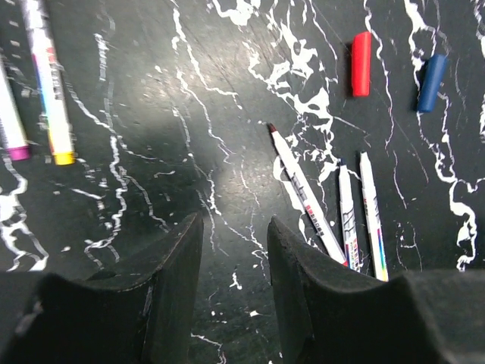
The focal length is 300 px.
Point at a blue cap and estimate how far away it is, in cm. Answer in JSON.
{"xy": [436, 64], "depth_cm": 22.3}
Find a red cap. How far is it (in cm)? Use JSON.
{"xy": [361, 45], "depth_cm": 20.4}
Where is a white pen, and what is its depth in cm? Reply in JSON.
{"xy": [295, 174], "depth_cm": 21.9}
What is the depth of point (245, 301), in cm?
24.0
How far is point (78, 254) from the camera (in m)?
0.203
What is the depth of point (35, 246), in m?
0.196
